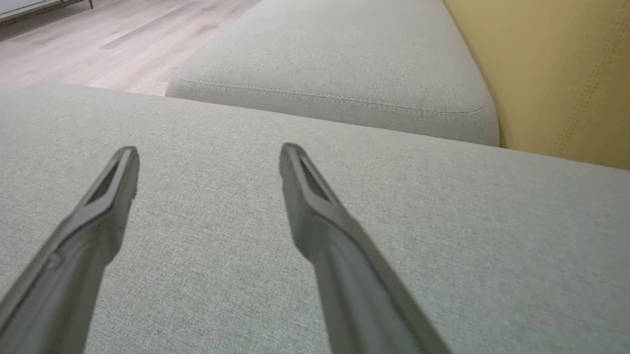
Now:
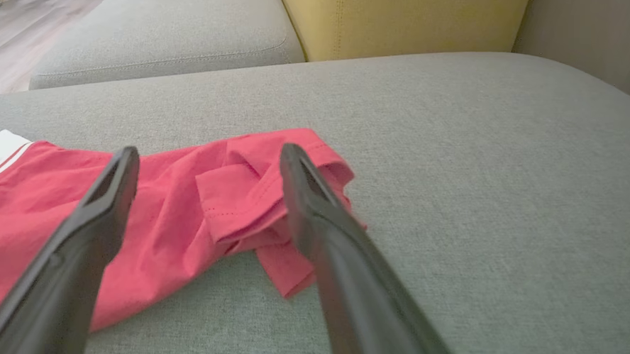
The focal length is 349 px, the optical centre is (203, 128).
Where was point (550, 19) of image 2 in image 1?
out of view
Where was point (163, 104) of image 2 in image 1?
[343, 173]
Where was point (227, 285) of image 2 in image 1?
out of view
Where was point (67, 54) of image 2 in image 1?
[213, 63]
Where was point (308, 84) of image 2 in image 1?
[557, 201]
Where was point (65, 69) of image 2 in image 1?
[209, 79]
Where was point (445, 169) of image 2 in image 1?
out of view
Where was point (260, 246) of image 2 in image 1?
out of view
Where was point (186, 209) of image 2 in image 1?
out of view
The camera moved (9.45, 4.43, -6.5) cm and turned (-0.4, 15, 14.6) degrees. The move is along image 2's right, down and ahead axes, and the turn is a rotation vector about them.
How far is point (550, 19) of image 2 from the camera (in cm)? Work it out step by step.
Match in image 1: out of view, so can't triangulate
Estimated depth: about 48.0 cm
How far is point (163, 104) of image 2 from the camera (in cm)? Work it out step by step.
Match in image 1: (343, 173)
Lens distortion: small
Corrected for the turn = (343, 173) rotated by (0.4, -15, -14.6) degrees = (252, 144)
Disparity in x = 252 - 163 = 89 px
Pixels from centre = 252 - 203 = 49 px
Depth = (focal length * move right - pixels from centre * move ahead) / disparity = (349 * 9.45 - 49 * (-6.5)) / 89 = (3298.05 - (-318.5)) / 89 = 3616.55 / 89 = 40.6 cm
